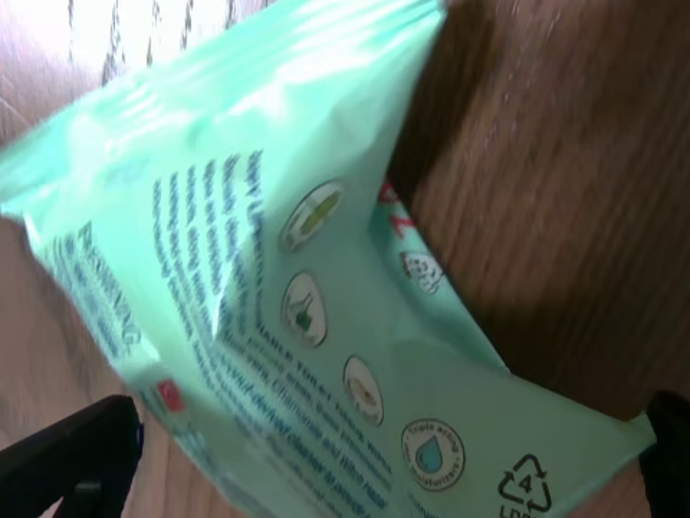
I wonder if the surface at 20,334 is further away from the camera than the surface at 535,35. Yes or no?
Yes.
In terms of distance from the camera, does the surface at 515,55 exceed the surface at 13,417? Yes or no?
No.
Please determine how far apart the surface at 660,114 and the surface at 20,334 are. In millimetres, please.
Approximately 160 millimeters.
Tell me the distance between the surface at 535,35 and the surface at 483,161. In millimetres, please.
Approximately 24 millimeters.
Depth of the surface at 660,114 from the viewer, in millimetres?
Approximately 86 millimeters.
